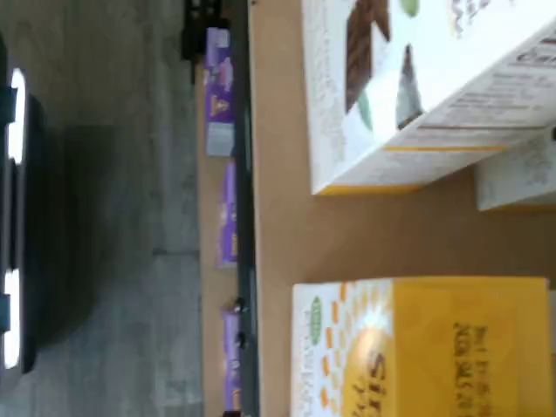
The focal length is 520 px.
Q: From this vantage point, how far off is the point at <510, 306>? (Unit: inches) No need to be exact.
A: 5 in
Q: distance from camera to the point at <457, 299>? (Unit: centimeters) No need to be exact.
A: 13 cm
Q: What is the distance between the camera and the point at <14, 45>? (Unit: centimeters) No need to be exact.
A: 99 cm
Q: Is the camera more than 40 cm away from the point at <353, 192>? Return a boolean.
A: false
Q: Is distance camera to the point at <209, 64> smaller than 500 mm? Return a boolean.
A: false
